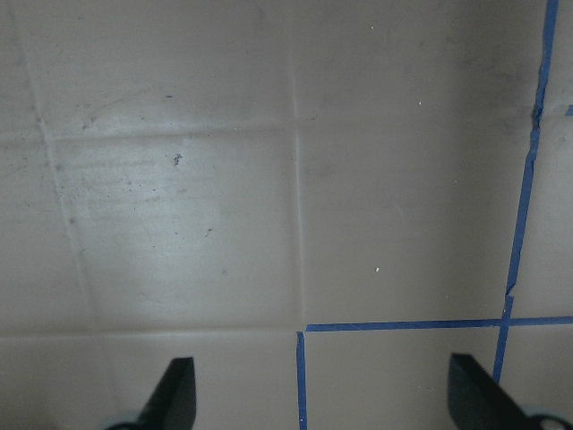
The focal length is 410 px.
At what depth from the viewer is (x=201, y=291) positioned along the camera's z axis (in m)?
0.478

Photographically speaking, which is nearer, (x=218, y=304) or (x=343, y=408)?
(x=218, y=304)

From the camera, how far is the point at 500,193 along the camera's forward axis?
0.429 metres

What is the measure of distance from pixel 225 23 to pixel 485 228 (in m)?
0.335

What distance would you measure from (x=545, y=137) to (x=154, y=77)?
1.269 ft

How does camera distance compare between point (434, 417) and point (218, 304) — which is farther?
point (434, 417)

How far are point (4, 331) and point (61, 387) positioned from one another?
10.2 cm

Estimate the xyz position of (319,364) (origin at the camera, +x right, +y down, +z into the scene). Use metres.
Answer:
(0.036, 0.184, 0.509)

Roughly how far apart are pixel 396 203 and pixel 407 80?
4.86 inches

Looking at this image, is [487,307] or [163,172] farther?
[487,307]

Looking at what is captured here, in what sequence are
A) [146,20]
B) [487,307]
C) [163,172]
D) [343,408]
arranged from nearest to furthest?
[146,20]
[163,172]
[487,307]
[343,408]

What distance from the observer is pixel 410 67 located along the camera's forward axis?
1.269 ft

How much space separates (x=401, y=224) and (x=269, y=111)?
7.17 inches

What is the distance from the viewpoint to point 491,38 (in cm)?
37.7

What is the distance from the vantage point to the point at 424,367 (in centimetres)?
50.6

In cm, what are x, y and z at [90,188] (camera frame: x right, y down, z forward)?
(-21.3, -2.8, 44.1)

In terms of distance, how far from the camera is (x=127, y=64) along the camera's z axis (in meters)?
0.393

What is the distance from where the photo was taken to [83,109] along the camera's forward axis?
1.351 ft

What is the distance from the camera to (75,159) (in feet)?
1.414

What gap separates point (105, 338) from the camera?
1.661ft

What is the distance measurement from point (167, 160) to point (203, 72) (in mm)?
98

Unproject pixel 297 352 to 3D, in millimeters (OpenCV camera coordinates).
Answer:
(9, 168, 504)

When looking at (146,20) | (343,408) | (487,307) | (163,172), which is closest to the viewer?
(146,20)
